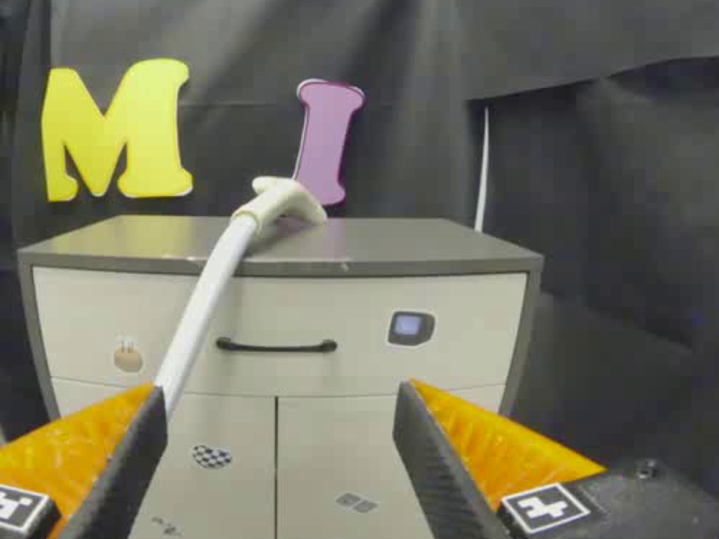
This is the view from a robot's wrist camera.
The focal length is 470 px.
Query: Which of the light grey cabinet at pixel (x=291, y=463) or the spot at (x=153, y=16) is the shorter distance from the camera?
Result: The light grey cabinet at pixel (x=291, y=463)
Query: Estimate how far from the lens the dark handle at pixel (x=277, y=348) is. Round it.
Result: Roughly 44 cm
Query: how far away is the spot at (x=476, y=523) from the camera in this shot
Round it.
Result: Roughly 8 cm
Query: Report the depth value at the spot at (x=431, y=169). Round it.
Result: Roughly 98 cm
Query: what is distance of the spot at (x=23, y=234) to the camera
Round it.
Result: Roughly 45 cm
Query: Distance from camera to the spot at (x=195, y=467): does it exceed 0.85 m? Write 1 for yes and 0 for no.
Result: 0
